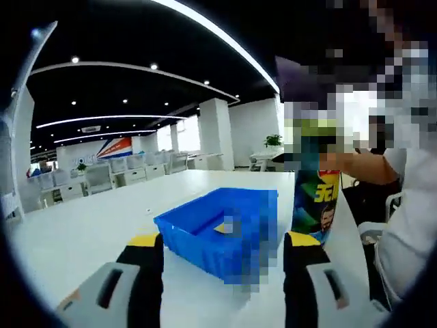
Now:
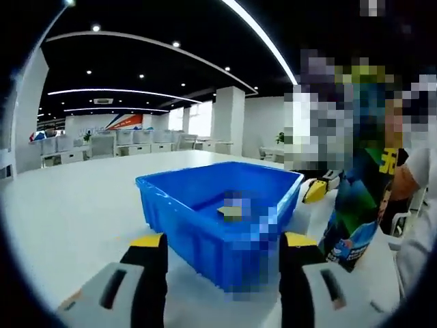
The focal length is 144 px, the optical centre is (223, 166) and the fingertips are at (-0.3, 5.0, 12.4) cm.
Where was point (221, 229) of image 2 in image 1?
[217, 244]
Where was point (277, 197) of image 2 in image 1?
[261, 211]
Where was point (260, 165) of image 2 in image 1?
[245, 188]
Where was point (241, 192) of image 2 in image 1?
[233, 211]
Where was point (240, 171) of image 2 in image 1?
[230, 194]
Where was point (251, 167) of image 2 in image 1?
[238, 190]
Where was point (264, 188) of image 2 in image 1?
[251, 205]
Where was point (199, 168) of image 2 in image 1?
[198, 200]
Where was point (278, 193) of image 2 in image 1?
[261, 207]
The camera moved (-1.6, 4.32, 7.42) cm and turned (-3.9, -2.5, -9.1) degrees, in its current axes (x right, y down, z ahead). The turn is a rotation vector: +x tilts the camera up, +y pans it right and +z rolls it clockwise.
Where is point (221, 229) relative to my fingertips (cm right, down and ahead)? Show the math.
In image 1: (217, 244)
Lens distortion: too large to triangulate
Depth ≈ 8.4 cm
Right of the camera ≈ -0.1 cm
Down from the camera ≈ 3.9 cm
Offset = (right, down, depth) - fingertips = (-0.1, 3.9, 8.4) - (-0.3, 5.0, 12.4) = (0.2, -1.1, -4.0) cm
Between the fingers? maybe
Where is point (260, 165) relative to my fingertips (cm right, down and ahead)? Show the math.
In image 1: (245, 188)
Lens distortion: small
With the camera's turn undone = (245, 188) rotated by (3.9, 2.5, 9.1) degrees = (248, 182)
Parallax in y = 182 - 165 = 17 px
Pixels from centre = 182 - 166 = 16 px
Depth = (focal length · move down - pixels from centre · move ahead) / parallax = (144 · 4.32 - 16 · 7.42) / 17 = (622.08 - 118.72) / 17 = 503.36 / 17 = 29.6 cm
Right of the camera ≈ 7.8 cm
Down from the camera ≈ -0.2 cm
Offset = (right, down, depth) - fingertips = (7.8, -0.2, 29.6) - (-0.3, 5.0, 12.4) = (8.1, -5.2, 17.2) cm
Between the fingers? no
